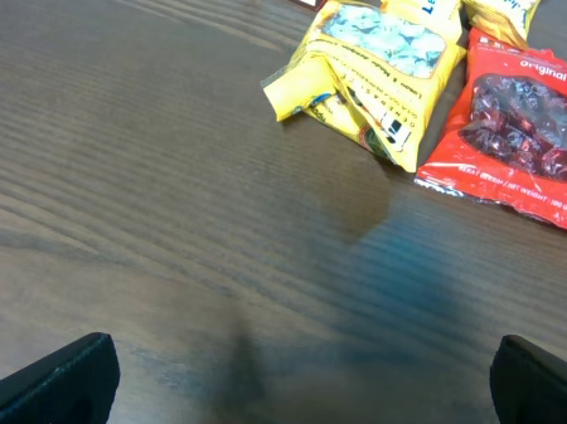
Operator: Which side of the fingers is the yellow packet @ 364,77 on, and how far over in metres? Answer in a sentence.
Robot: Relative to the jaws, the side-to-side position of the yellow packet @ 364,77 is 0.035 metres to the right.
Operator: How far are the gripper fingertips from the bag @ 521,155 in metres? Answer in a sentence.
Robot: The separation between the fingertips and the bag @ 521,155 measures 0.192 metres.
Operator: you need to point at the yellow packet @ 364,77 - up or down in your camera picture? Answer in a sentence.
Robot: Going by the hand-eye camera, the hand must shift toward the yellow packet @ 364,77 up.
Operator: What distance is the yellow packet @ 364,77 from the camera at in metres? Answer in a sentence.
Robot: The yellow packet @ 364,77 sits 0.223 metres from the camera.
